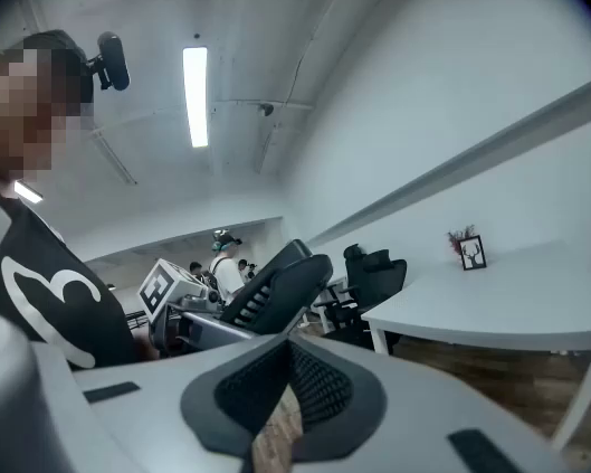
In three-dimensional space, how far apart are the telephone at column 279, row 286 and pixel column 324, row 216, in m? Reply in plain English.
Around 2.21 metres.
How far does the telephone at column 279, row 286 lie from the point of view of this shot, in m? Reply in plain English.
The camera is 0.16 metres from the telephone at column 279, row 286.
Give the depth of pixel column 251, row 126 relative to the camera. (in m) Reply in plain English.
Somewhere near 2.30 metres.
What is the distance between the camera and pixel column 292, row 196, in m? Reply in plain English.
The depth is 3.06 metres.
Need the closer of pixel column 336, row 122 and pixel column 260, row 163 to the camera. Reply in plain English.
Pixel column 336, row 122 sits closer.
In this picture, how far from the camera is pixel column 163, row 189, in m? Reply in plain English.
Somewhere near 2.50 metres.
